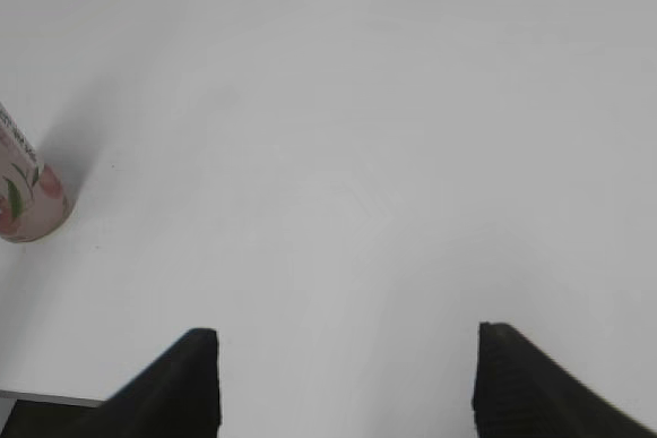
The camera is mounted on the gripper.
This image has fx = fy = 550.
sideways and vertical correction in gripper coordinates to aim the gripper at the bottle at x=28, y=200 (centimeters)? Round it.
Left: 23 cm and down: 6 cm.
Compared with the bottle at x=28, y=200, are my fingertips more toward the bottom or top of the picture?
Bottom.
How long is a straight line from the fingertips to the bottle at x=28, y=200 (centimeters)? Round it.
37 cm.
